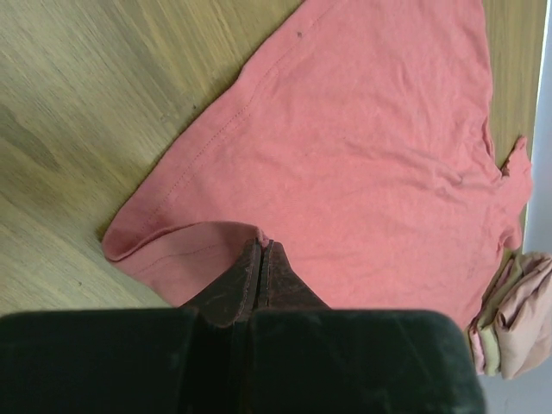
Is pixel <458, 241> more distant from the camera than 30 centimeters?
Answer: yep
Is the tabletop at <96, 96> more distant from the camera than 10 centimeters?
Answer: yep
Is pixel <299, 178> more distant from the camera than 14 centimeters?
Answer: yep
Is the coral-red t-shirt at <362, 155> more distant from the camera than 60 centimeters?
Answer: nope
